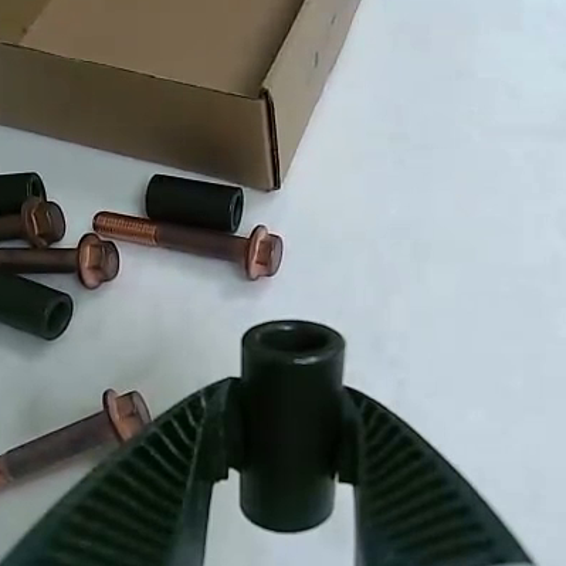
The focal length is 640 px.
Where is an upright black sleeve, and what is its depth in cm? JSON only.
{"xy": [292, 359], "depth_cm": 12.8}
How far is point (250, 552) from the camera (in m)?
0.198
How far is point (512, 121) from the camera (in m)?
0.271
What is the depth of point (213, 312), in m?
0.236
